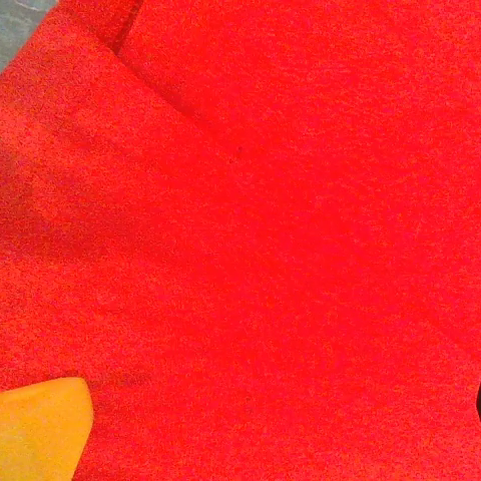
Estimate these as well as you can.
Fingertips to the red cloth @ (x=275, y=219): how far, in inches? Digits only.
2.7
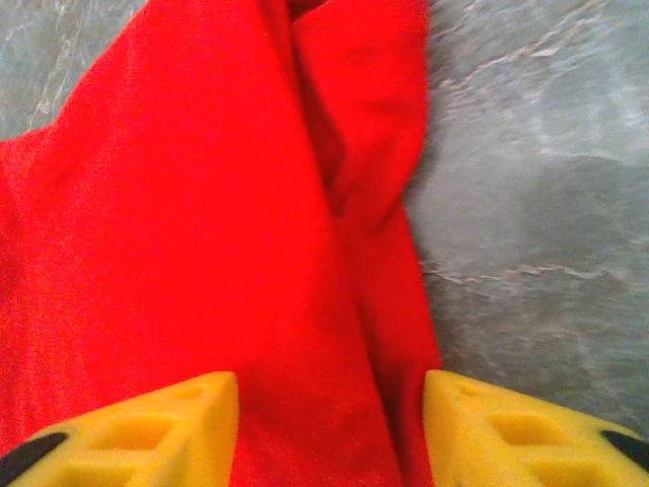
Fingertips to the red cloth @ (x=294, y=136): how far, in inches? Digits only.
2.4
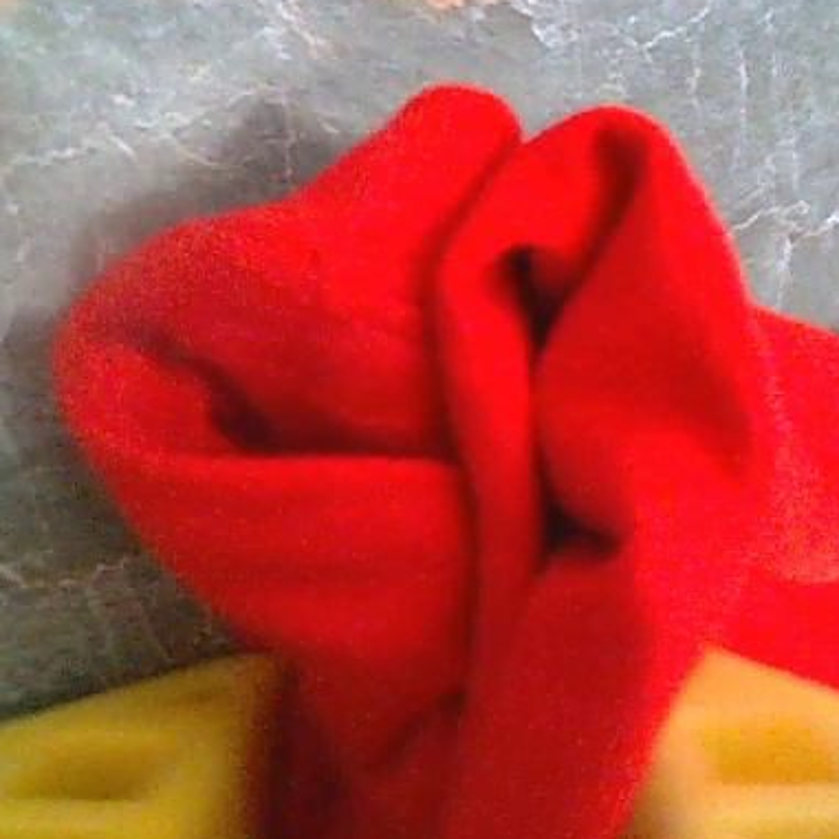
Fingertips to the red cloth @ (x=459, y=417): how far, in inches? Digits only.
1.3
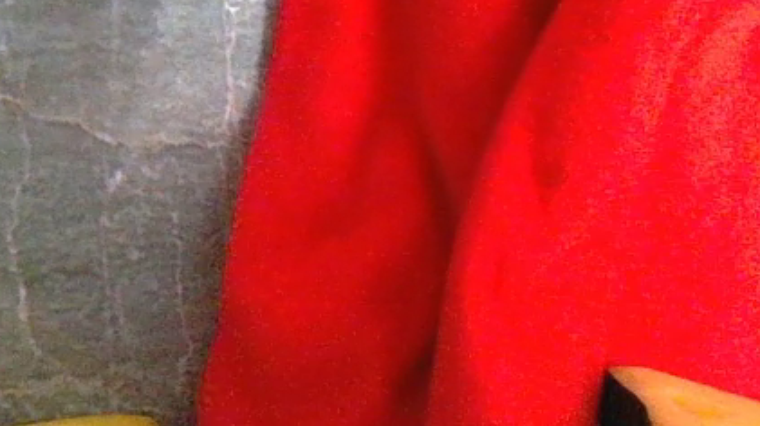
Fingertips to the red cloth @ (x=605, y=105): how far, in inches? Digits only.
1.9
